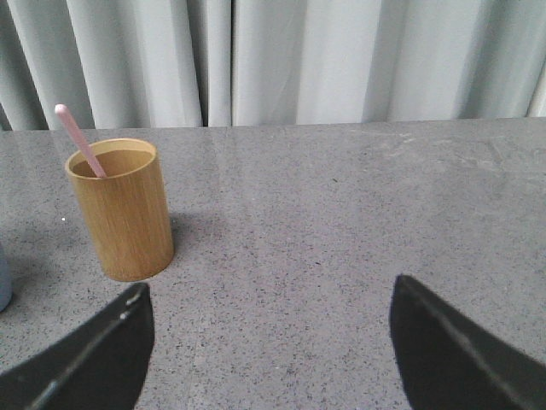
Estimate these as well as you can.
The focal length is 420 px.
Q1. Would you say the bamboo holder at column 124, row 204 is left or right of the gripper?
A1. left

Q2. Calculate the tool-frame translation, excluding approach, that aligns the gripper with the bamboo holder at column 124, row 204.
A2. 13.9 centimeters left / 7.3 centimeters down

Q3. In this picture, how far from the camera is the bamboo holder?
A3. 38.7 centimeters

